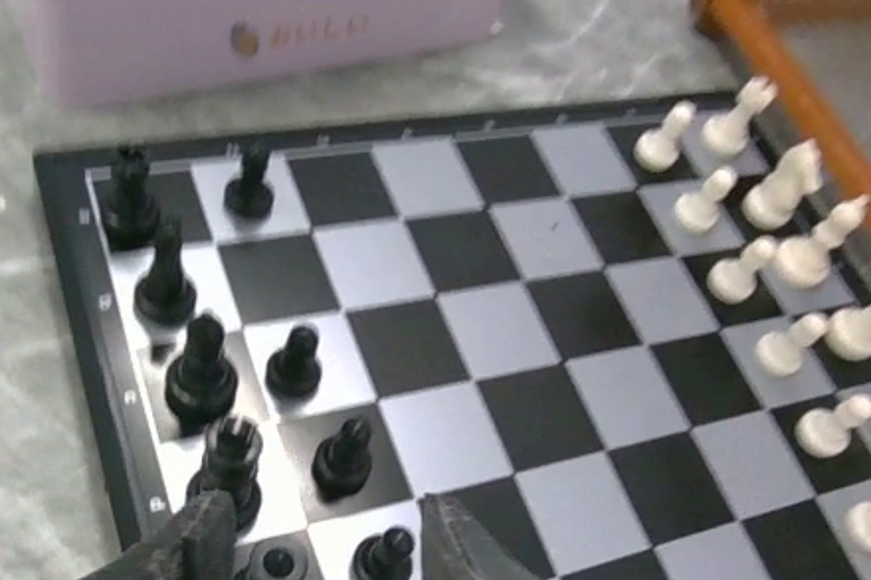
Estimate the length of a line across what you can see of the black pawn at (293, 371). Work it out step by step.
Physical size ≈ 2.0 cm
Edge pixels: (293, 327), (293, 398)
Size in the image = 398 − 327 = 71 px
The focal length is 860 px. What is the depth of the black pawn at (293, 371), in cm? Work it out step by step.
Depth = focal length × physical size / size in the image = 860 × 2.0 / 71 = 24.2 cm
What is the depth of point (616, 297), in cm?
28.8
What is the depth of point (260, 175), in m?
0.267
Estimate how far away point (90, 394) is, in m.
0.233
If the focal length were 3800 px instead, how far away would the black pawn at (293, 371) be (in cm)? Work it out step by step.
Depth = focal length × physical size / size in the image = 3800 × 2.0 / 71 = 107.0 cm
